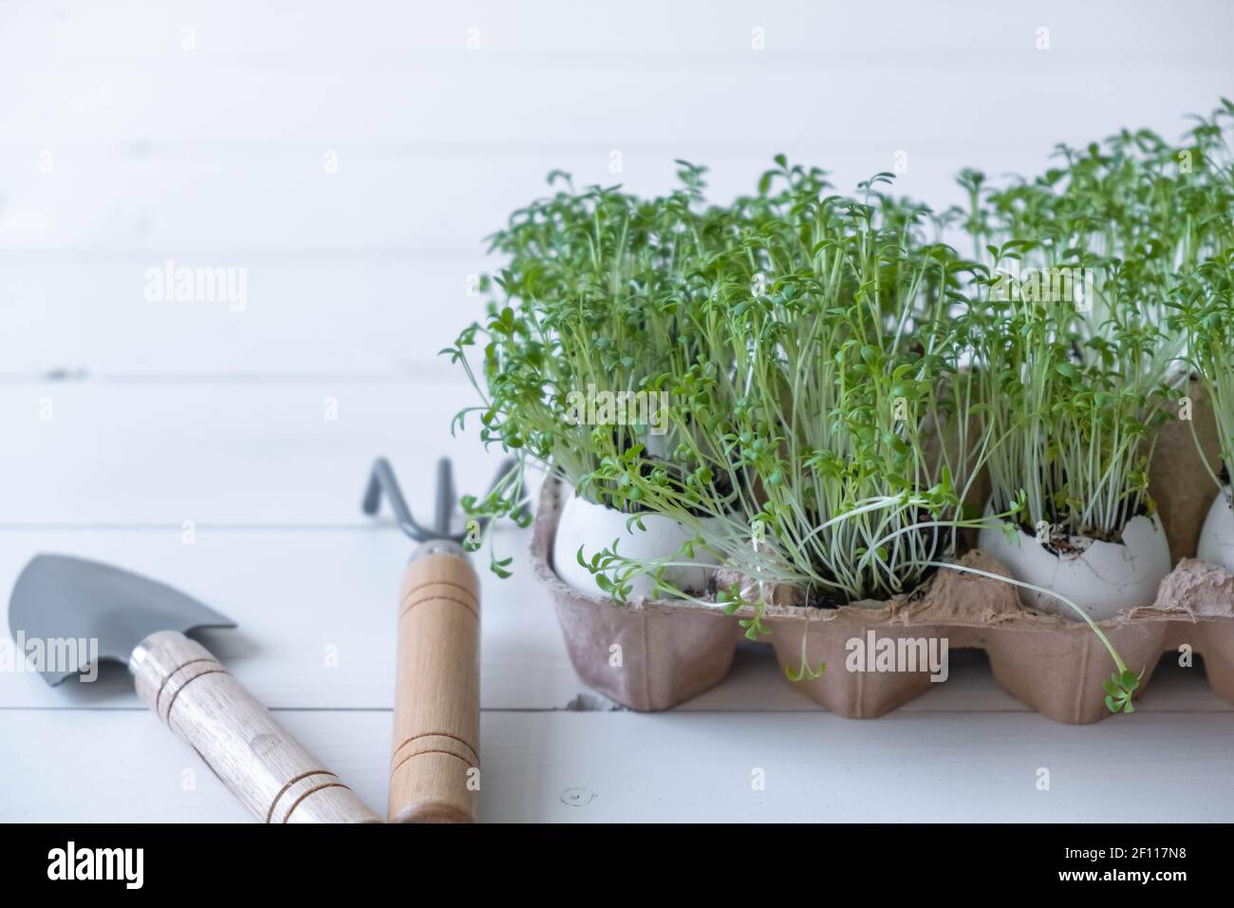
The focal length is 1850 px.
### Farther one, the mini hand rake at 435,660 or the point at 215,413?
the point at 215,413

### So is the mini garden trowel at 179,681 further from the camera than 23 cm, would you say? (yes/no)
yes

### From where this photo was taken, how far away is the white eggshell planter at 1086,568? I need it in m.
0.400 m

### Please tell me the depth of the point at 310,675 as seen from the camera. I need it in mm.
441 mm

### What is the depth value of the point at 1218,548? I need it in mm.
407 mm

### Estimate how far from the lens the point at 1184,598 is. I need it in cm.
39.3 cm

